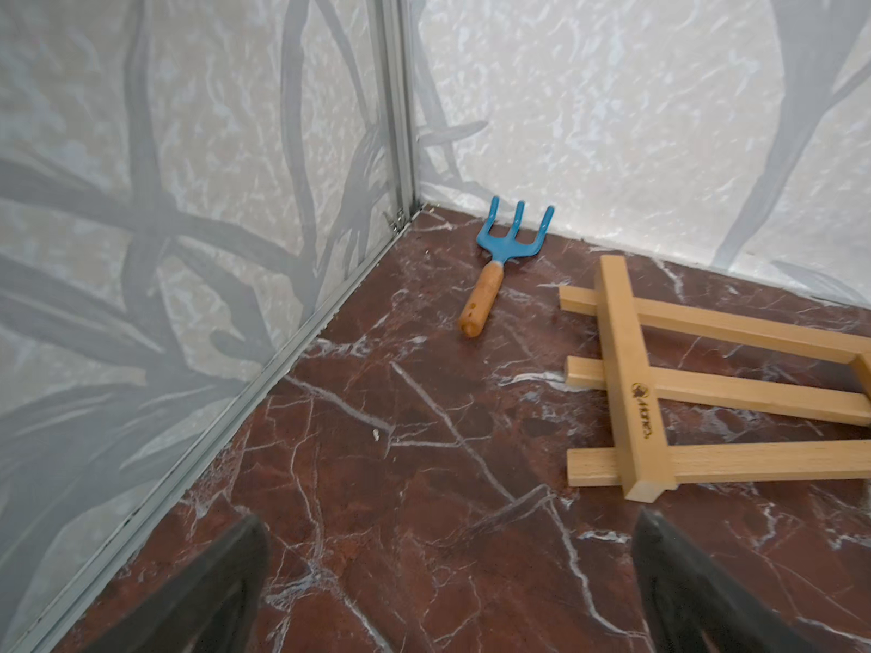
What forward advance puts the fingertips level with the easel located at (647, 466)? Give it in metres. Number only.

0.087

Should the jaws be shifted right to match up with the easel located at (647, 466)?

yes

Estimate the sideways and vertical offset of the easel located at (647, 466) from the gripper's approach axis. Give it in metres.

0.112 right, then 0.070 down

